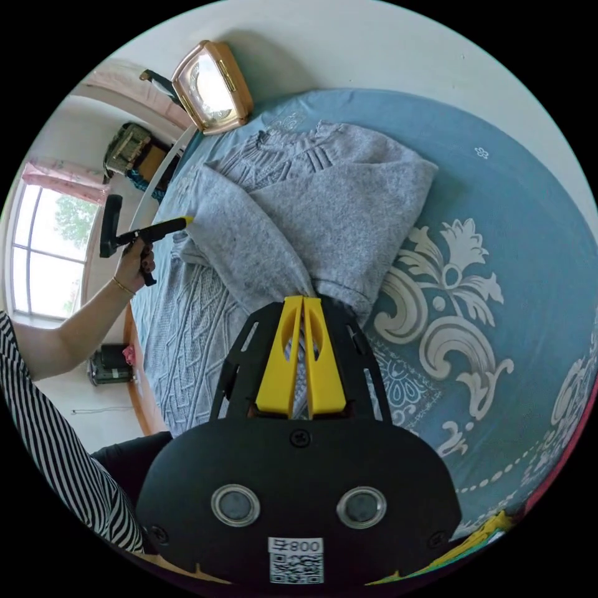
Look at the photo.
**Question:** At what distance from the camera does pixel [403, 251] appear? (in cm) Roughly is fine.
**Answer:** 15cm

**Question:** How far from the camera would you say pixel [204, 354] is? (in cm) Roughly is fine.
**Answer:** 26cm

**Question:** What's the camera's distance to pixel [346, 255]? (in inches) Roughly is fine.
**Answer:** 6in

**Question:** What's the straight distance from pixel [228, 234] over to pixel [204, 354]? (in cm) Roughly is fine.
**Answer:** 20cm

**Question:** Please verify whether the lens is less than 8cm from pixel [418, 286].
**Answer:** no

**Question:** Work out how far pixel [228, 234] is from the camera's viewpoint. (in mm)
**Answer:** 238mm

